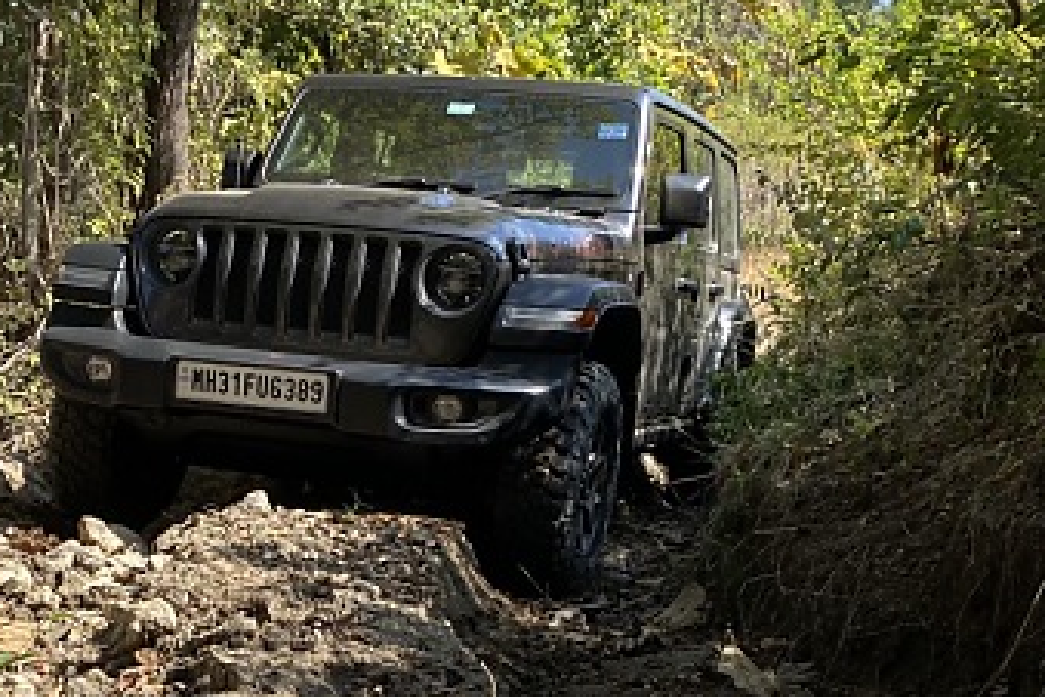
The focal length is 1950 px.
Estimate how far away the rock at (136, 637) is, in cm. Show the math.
Edges: (98, 660), (175, 610)
True size ≈ 27.5 cm
Size in the image = √((175 − 98)² + (660 − 610)²) = 92 px
Distance from the camera = focal length × true size ÷ size in the image = 1950 × 27.5 ÷ 92 = 582.9 cm
